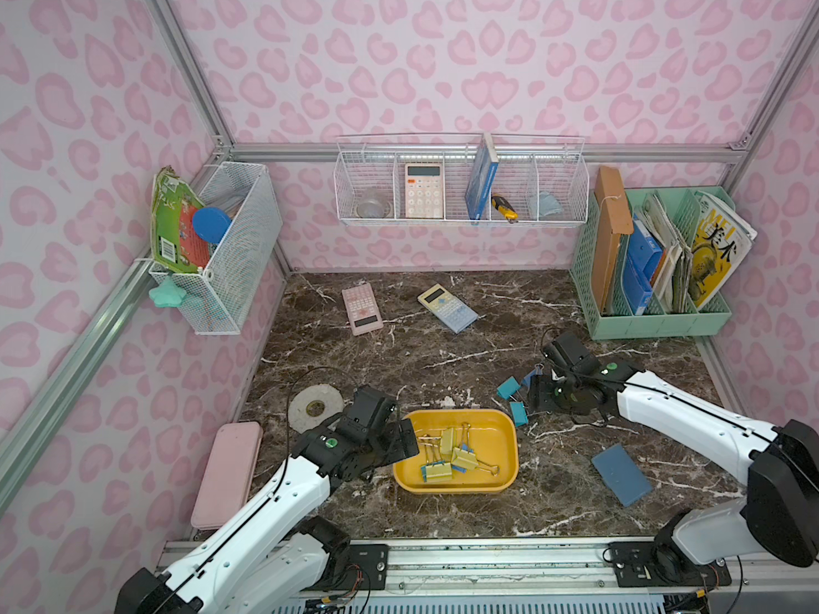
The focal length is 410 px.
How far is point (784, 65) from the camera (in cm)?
83.6
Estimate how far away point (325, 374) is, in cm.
101.2
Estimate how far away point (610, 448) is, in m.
0.880
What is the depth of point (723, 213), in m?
0.986
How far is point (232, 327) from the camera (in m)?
0.809
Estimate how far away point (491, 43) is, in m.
0.823
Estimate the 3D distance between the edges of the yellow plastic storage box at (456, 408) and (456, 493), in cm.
17.3
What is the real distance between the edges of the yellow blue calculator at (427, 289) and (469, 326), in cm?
16.7
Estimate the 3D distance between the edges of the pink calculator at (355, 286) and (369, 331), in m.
0.144
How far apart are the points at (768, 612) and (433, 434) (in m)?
0.661
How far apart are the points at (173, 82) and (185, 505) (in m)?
0.830
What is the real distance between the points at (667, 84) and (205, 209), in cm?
97.2
